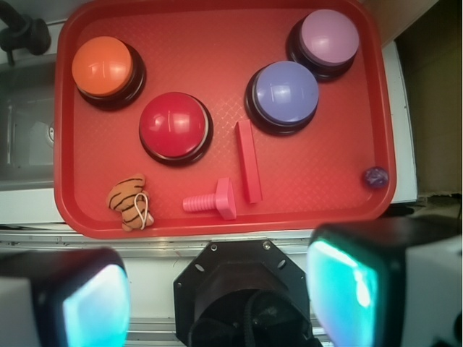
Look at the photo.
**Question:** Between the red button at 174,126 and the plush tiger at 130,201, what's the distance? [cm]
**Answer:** 9.4

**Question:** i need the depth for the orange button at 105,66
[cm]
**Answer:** 26.2

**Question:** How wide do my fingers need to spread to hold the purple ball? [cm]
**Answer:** 3.1

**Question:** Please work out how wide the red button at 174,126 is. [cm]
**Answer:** 8.1

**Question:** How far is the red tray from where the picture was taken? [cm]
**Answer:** 29.9

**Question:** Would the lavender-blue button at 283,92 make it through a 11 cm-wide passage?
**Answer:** Yes.

